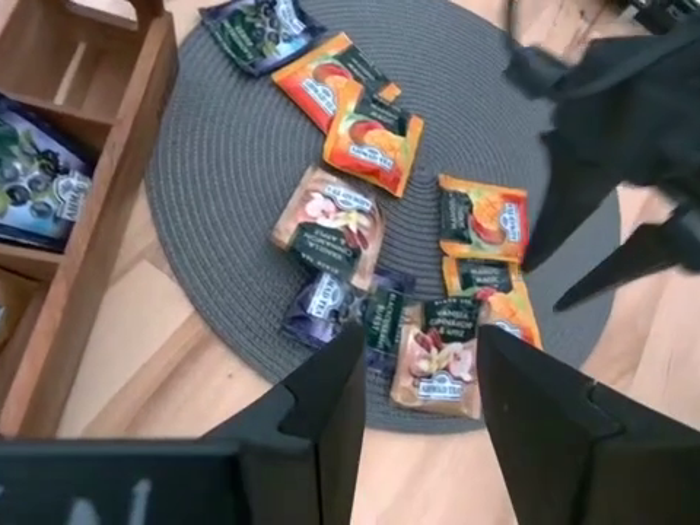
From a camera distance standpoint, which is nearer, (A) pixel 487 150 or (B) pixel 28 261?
(B) pixel 28 261

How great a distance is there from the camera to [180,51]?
1.076ft

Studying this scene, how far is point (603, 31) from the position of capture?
482 mm

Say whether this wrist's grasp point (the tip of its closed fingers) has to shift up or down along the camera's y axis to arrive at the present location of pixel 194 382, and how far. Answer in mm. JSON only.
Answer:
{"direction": "down", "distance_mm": 46}

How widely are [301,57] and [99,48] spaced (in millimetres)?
129

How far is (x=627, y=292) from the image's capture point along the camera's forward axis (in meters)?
0.370

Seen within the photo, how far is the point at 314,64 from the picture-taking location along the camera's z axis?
0.350 meters

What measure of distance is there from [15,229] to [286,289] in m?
0.139

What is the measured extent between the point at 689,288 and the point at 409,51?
0.317 metres

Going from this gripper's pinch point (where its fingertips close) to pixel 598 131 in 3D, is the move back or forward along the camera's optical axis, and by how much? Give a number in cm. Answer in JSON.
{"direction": "forward", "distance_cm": 10.2}

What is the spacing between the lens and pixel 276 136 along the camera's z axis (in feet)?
1.078

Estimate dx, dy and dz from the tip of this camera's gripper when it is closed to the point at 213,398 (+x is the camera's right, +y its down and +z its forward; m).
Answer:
(-0.092, 0.055, 0.154)

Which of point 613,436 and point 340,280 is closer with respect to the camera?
point 613,436

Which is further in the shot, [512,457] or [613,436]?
[512,457]

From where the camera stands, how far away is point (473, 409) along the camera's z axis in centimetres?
29.6

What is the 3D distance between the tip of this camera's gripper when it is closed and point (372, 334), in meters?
0.189

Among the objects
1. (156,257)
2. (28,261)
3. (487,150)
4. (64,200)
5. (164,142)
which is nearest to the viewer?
(28,261)

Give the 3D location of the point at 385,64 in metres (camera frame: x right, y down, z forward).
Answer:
(0.029, -0.158, 0.376)

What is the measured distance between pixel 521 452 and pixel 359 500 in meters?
0.213

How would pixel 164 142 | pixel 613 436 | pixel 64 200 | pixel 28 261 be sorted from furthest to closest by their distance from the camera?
1. pixel 164 142
2. pixel 64 200
3. pixel 28 261
4. pixel 613 436

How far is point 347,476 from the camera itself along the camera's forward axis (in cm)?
8.2

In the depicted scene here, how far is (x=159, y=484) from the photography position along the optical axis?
0.035 meters

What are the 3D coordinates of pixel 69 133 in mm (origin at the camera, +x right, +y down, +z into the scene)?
(-146, -67, 256)

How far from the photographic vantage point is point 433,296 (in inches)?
12.54

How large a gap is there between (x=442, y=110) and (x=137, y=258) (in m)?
0.251

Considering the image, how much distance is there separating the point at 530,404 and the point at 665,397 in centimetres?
35.7

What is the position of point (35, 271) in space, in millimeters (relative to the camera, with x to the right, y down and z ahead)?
(-149, 5, 234)
